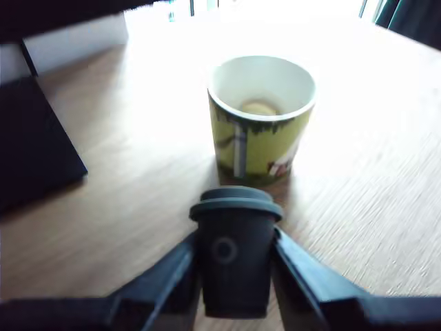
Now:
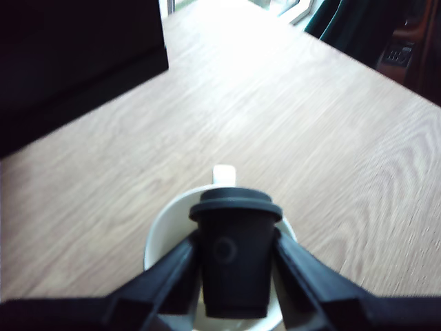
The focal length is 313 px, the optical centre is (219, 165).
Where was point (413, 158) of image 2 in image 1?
[438, 94]
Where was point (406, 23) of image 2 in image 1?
out of view
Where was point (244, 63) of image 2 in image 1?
[291, 30]
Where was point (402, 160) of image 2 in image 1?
[427, 94]
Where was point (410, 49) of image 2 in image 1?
out of view
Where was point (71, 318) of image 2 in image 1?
on the gripper
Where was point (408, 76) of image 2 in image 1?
out of view
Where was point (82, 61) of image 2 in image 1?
out of view
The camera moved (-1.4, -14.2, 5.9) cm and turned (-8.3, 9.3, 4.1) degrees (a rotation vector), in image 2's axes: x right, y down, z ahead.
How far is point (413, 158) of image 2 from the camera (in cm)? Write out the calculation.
Same point in image 1: (438, 94)
Lens distortion: small
Corrected for the turn = (438, 94) rotated by (8.3, -9.3, -4.1) degrees = (371, 40)
Shift in y = 40 - 158 = -118 px
Pixels from centre = 40 - 165 = -125 px
Depth = (focal length · move down - pixels from centre · move ahead) / shift = (313 · (-14.2) - (-125) · 5.9) / (-118) = (-4444.6 - (-737.5)) / (-118) = -3707.1 / (-118) = 31.4 cm
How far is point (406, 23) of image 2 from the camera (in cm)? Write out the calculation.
Same point in image 1: out of view, so can't triangulate
Depth ≈ 92.6 cm
